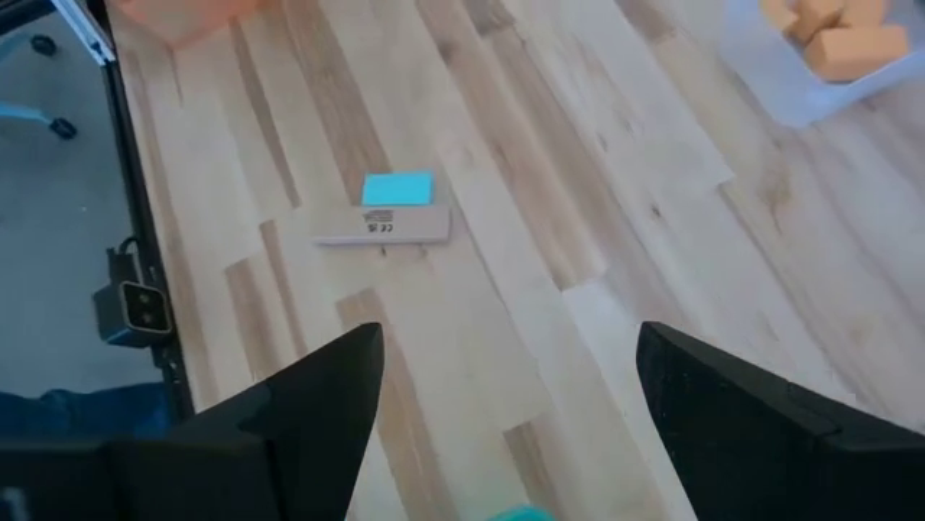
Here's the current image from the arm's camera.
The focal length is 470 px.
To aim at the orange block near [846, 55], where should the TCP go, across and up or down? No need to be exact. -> Right 294 millimetres, up 81 millimetres.
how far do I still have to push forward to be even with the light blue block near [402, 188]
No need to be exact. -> 315 millimetres.
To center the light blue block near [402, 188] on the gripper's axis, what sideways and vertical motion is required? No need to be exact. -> Left 68 millimetres, down 28 millimetres.
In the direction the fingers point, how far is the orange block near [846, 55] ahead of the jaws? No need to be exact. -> 313 millimetres.
